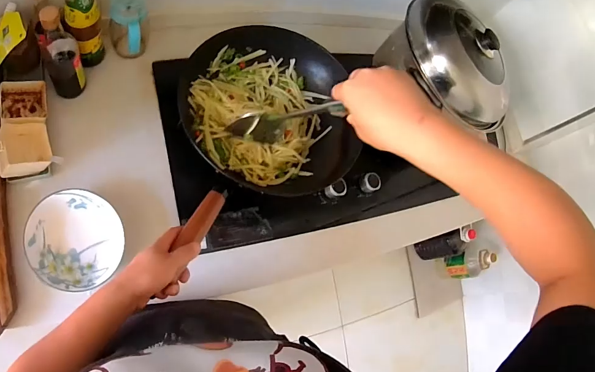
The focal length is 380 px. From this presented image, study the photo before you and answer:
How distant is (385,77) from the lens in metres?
0.34

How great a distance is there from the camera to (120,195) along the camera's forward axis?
23.36 inches

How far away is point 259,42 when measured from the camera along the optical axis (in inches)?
27.21

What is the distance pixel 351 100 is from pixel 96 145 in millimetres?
494

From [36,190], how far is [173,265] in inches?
14.01

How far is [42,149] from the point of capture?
0.56m

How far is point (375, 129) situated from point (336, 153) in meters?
0.35

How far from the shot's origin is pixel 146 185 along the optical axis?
620mm

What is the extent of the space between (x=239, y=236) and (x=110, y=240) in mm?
238

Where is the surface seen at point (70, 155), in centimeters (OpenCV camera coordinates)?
(-41.1, -5.9, 59.9)

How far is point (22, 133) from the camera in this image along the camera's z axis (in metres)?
0.53

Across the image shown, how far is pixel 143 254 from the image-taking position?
0.41m

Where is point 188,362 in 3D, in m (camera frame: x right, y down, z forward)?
(-0.071, 0.125, 0.237)

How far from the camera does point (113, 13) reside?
0.59 meters

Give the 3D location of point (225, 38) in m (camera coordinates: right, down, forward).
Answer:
(-0.123, -0.275, 0.655)

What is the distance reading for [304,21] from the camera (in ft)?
2.79
